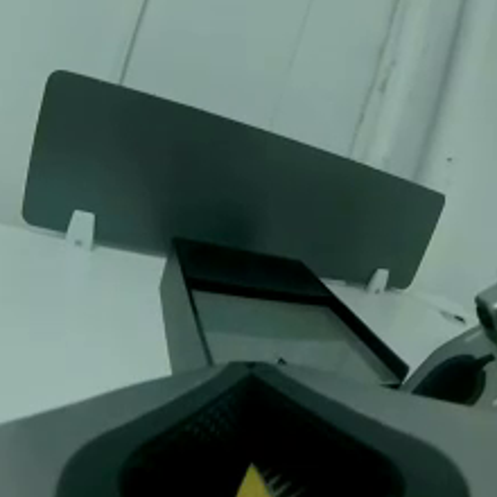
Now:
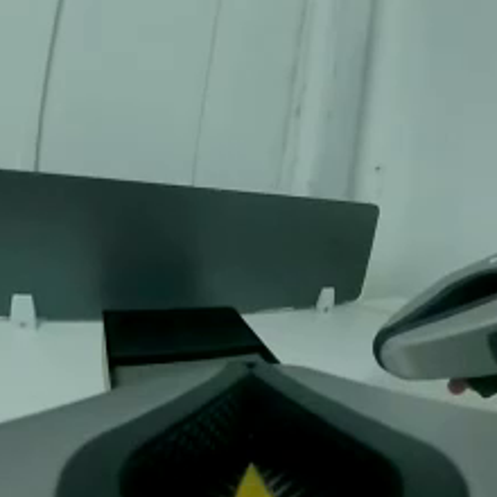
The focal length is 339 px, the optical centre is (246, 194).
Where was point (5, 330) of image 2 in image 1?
[58, 247]
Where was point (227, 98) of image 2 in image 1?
[315, 59]
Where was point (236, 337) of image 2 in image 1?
[306, 286]
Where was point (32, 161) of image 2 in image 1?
[117, 81]
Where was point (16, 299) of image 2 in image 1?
[77, 215]
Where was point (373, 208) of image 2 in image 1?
[440, 197]
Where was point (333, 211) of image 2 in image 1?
[402, 190]
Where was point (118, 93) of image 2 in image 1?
[212, 33]
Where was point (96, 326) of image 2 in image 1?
[157, 258]
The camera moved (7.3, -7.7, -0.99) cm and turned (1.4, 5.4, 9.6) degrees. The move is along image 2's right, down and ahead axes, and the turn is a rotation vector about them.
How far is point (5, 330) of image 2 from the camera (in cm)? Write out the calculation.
Same point in image 1: (58, 247)
Lens distortion: too large to triangulate
Estimated depth ≈ 45.4 cm
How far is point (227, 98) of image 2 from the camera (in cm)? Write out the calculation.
Same point in image 1: (315, 59)
Lens distortion: too large to triangulate
Estimated depth ≈ 70.5 cm
